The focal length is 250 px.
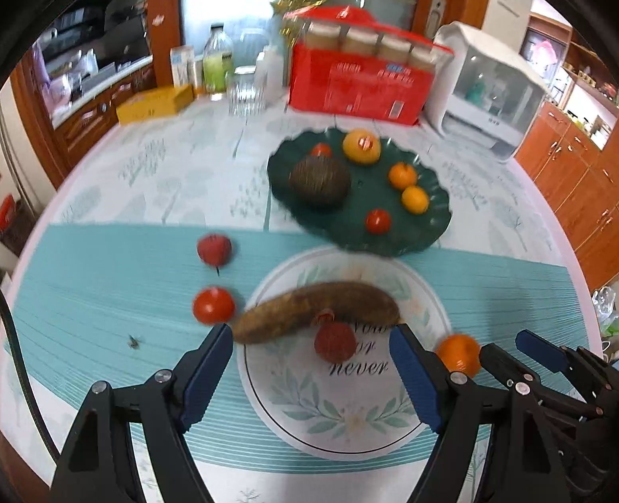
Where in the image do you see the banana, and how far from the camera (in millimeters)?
(315, 310), 184 millimeters

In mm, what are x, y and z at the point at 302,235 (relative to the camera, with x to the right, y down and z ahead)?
(-8, -18, 263)

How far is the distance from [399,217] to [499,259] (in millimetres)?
173

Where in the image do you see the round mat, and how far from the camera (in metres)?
(349,415), 0.164 metres

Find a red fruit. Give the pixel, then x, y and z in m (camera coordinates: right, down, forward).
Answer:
[335,340], at (0.020, 0.067, 0.176)

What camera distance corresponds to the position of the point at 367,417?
0.164 meters

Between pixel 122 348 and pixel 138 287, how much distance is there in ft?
0.217

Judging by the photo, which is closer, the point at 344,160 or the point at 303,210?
the point at 303,210

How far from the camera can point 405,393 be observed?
0.177 metres

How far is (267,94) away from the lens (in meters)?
0.466

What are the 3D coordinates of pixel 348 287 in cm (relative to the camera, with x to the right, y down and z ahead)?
(3.2, 2.9, 19.6)

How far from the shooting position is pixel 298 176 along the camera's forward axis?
0.246 m

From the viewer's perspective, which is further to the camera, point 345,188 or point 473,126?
point 473,126

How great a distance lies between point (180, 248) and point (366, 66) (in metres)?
0.430

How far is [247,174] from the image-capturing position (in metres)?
0.315

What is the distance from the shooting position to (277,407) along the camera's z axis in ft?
0.538

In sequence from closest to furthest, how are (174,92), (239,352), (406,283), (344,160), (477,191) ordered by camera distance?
(239,352), (406,283), (344,160), (477,191), (174,92)

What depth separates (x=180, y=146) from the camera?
350mm

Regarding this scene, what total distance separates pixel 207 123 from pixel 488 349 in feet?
1.728

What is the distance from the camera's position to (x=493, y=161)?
0.467 metres
